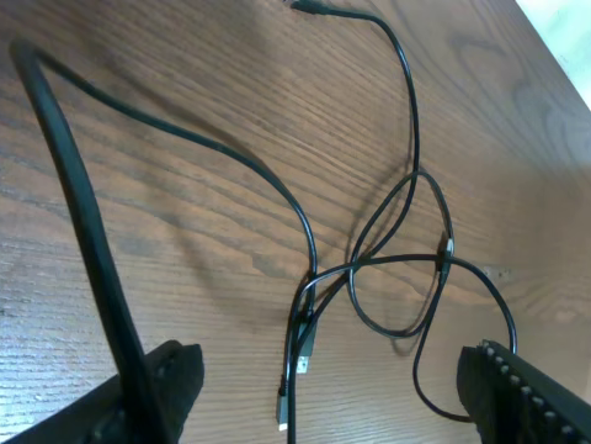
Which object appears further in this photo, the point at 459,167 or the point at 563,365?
the point at 563,365

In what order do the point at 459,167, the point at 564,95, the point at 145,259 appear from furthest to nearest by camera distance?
1. the point at 564,95
2. the point at 459,167
3. the point at 145,259

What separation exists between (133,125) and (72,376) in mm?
127

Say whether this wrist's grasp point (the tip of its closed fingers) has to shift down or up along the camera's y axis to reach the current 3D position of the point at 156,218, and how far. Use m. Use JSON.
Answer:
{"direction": "up", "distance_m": 0.035}

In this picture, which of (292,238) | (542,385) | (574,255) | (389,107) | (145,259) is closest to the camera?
(542,385)

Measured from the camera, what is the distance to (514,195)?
476 mm

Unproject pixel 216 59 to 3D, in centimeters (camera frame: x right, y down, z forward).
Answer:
(-4.4, -9.1, 23.1)

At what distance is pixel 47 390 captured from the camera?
0.654ft

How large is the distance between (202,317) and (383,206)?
15.7cm

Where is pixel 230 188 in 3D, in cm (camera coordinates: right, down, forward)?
(-3.8, -2.0, 24.5)

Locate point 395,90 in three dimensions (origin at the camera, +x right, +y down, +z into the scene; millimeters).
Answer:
(83, -108, 324)

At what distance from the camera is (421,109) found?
347 millimetres

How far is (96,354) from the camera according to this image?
21.1cm

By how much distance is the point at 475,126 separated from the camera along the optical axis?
1.327 feet

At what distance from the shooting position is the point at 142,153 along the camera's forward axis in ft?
0.70

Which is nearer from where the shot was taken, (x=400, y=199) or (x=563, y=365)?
(x=400, y=199)

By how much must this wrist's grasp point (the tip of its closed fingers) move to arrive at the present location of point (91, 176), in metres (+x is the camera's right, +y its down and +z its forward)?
(-0.105, -0.055, 0.106)

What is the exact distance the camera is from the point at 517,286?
508mm

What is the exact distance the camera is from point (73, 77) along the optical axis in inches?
7.56

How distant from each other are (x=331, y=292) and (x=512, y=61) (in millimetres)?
357

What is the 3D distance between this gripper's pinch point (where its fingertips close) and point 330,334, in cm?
22.0

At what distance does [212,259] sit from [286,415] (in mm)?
132

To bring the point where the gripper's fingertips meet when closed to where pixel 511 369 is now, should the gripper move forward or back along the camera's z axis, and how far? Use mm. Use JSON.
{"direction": "back", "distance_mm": 18}

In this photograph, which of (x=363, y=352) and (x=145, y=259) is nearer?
(x=145, y=259)

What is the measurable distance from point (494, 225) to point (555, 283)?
25.3 centimetres

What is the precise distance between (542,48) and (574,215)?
29.2cm

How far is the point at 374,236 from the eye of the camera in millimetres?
326
